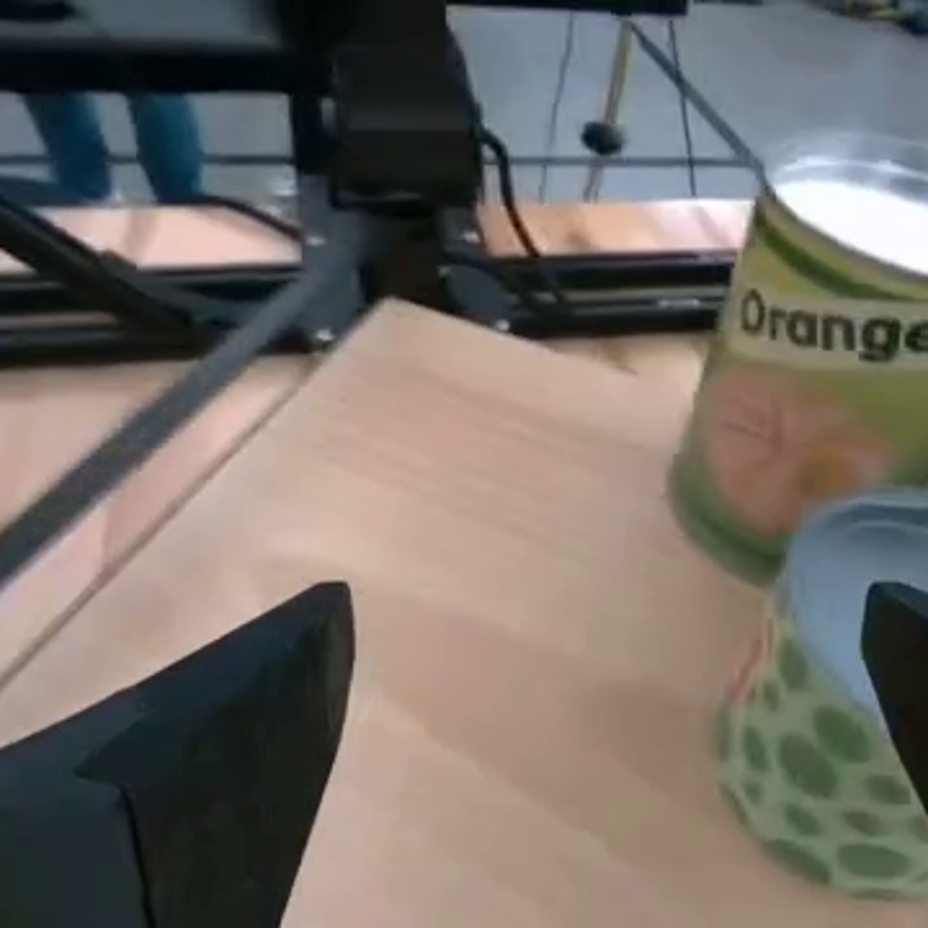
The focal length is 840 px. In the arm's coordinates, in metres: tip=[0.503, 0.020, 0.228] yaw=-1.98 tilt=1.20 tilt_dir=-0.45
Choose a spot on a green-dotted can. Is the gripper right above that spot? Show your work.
Green-dotted can: at (815, 784)
Where the gripper would land: (556, 879)
Offset right in the picture ≈ 0.045 m
Offset up in the picture ≈ 0.006 m
Picture right, in the arm's axes = (cos(yaw), sin(yaw)) = (cos(-1.98), sin(-1.98)) = (-0.398, -0.917)
Picture up, in the arm's axes = (-sin(yaw), cos(yaw)) = (0.917, -0.398)
Move = offset right × picture right + offset up × picture up = 0.045 × (-0.398, -0.917) + 0.006 × (0.917, -0.398) = (-0.012, -0.044) m
Target = tip + move = (0.503, 0.020) + (-0.012, -0.044) = (0.491, -0.024) m
Distance to move = √((-0.012)² + (-0.044)²) = 0.046 m
Lined up (within 0.02 m)? 0.046 ≥ 0.02, so no
